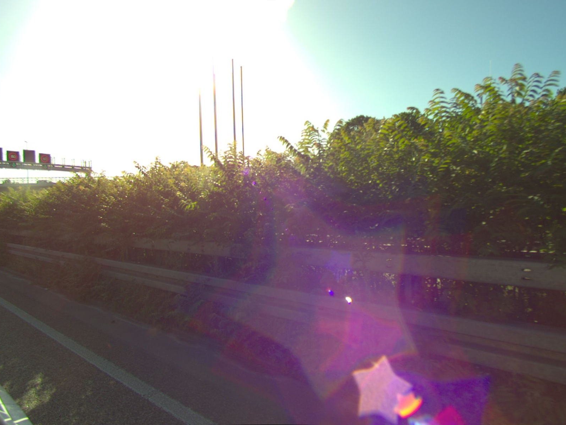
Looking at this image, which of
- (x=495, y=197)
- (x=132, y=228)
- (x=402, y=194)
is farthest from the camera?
(x=132, y=228)

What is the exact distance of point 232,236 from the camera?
4.59 metres

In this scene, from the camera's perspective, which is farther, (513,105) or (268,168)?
(268,168)

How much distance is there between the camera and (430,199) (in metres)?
2.90

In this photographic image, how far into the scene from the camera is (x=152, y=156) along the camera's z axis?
6068 mm

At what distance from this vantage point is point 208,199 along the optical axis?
5.10 m

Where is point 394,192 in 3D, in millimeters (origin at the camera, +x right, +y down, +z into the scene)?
(1049, -183, 3337)

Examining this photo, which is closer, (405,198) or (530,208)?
(530,208)

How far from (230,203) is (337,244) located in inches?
62.5

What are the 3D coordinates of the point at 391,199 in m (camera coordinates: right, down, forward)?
(1.18, -0.14, 3.88)

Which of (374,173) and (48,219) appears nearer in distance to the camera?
(374,173)

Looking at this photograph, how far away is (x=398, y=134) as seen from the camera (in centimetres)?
370

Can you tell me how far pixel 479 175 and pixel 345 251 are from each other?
1.28m

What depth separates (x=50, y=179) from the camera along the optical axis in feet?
216

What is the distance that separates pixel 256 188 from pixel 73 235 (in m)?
4.79

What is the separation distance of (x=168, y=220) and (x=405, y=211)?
414cm

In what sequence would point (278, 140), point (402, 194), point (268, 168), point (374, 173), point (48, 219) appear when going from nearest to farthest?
point (402, 194) → point (374, 173) → point (278, 140) → point (268, 168) → point (48, 219)

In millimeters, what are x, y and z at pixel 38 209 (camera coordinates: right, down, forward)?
(-6944, -98, 9846)

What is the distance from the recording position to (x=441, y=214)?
293 cm

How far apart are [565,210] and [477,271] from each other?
27.5 inches

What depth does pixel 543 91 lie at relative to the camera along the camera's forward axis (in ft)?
10.5

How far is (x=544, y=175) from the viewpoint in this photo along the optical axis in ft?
8.52

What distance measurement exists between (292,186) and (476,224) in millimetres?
1953
